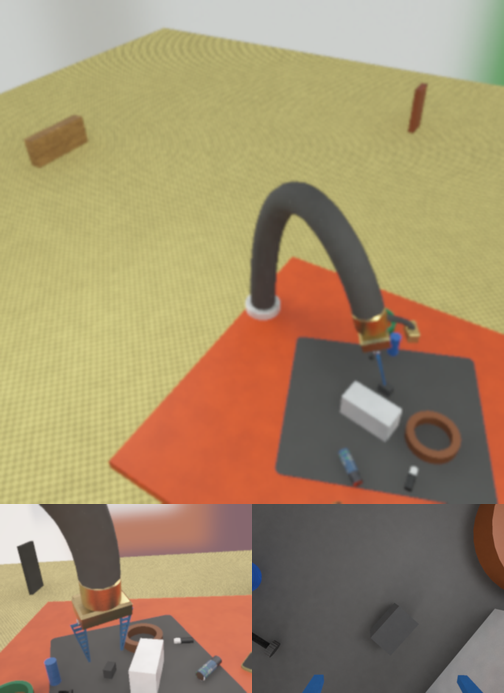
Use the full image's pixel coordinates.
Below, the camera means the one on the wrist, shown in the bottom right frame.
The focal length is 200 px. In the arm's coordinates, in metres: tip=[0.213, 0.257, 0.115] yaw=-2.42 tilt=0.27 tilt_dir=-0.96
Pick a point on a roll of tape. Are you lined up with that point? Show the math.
Roll of tape: pixel (503, 544)
Where the gripper would land: (380, 640)
Gap right in the image ~ 0.082 m
Gap up in the image ~ 0.074 m
Image right, in the arm's axes = (cos(yaw), sin(yaw)) = (cos(-2.42), sin(-2.42)) = (-0.751, -0.661)
Image up, in the arm's axes = (-sin(yaw), cos(yaw)) = (0.661, -0.751)
Move = gap right * image right + gap up * image up = 0.082 * (-0.751, -0.661) + 0.074 * (0.661, -0.751) = (-0.013, -0.110) m
New position = tip + move = (0.213, 0.257) + (-0.013, -0.110) = (0.200, 0.147) m
Distance to move = sqrt((-0.013)**2 + (-0.110)**2) = 0.111 m
Lined up (within 0.02 m)? 0.111 >= 0.02, so no
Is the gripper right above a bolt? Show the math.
Bolt: pixel (262, 642)
Where the gripper would land: (380, 640)
Gap right in the image ~ -0.090 m
Gap up in the image ~ 0.001 m
Image right, in the arm's axes = (cos(yaw), sin(yaw)) = (cos(-2.42), sin(-2.42)) = (-0.751, -0.661)
Image up, in the arm's axes = (-sin(yaw), cos(yaw)) = (0.661, -0.751)
Move = gap right * image right + gap up * image up = -0.090 * (-0.751, -0.661) + 0.001 * (0.661, -0.751) = (0.068, 0.059) m
New position = tip + move = (0.213, 0.257) + (0.068, 0.059) = (0.281, 0.316) m
Distance to move = sqrt(0.068**2 + 0.059**2) = 0.090 m
Lined up (within 0.02 m)? 0.090 >= 0.02, so no
